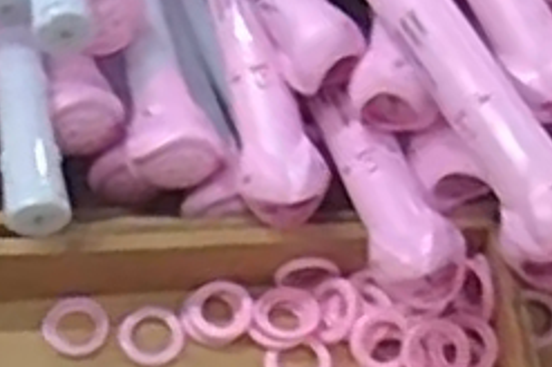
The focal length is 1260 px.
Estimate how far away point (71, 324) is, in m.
0.74
